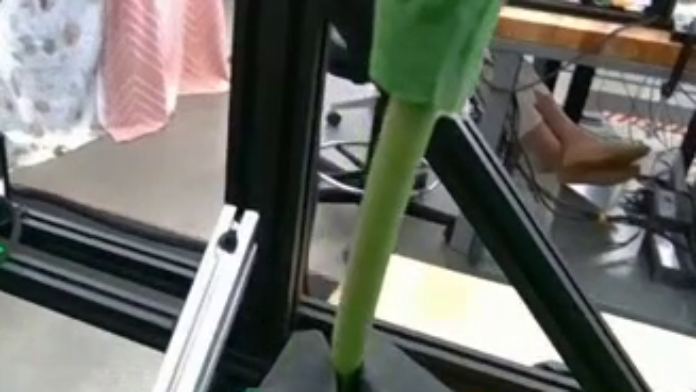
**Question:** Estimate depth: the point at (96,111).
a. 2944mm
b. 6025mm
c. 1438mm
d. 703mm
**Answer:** a

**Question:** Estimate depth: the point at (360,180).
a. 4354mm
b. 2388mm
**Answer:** b

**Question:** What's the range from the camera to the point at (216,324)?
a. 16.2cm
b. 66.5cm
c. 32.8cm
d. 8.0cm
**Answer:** c

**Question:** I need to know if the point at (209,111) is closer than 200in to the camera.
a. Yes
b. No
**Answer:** a

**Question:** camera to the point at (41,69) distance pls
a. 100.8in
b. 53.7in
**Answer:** a

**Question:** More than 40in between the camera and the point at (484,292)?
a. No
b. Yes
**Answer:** a

